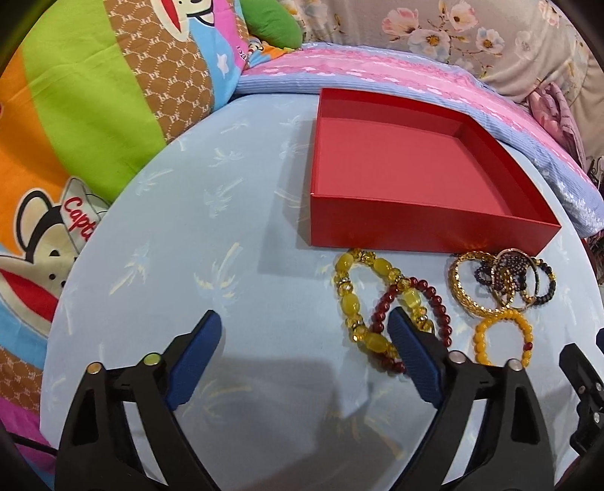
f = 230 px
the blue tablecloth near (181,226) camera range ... 19 cm.
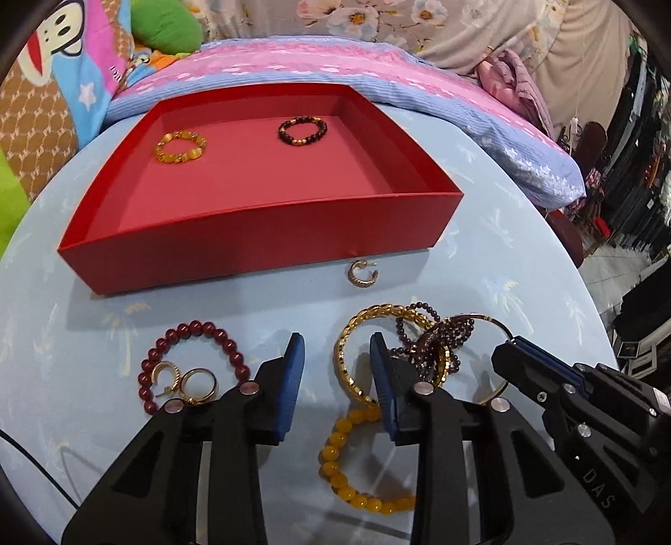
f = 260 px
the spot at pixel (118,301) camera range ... 12 cm.
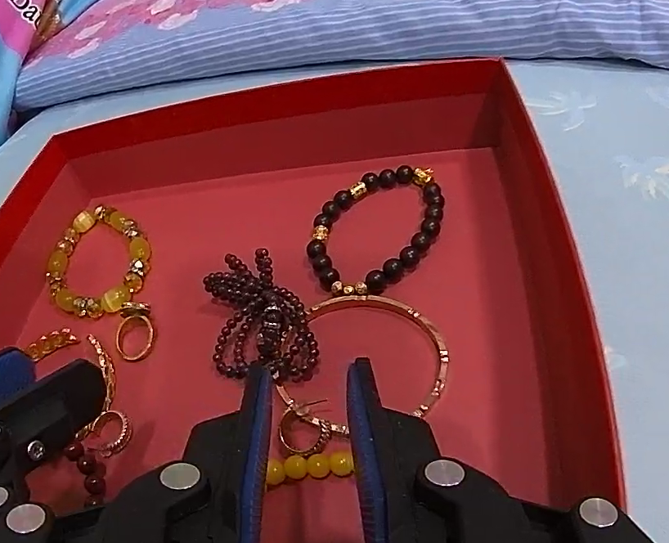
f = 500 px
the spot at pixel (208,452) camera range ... 9 cm.
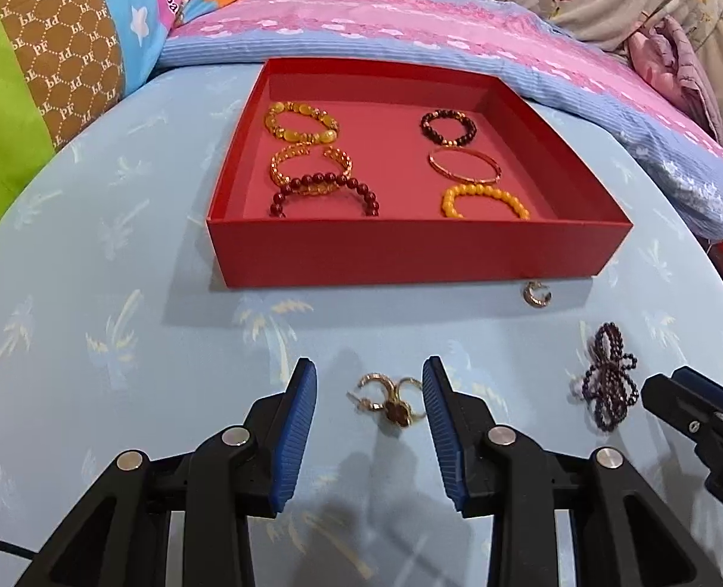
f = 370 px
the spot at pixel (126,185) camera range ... 24 cm.
